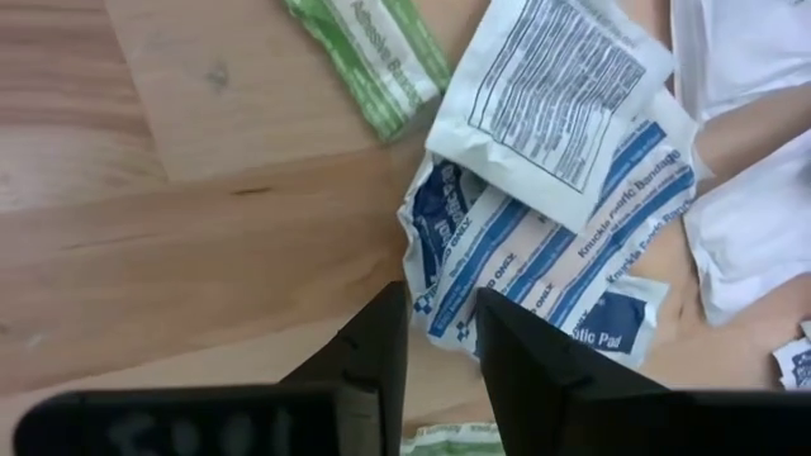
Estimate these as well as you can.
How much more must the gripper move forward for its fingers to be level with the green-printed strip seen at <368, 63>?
~0.5 centimetres

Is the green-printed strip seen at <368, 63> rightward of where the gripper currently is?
no

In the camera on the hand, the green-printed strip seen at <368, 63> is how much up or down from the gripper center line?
up: 6.0 centimetres

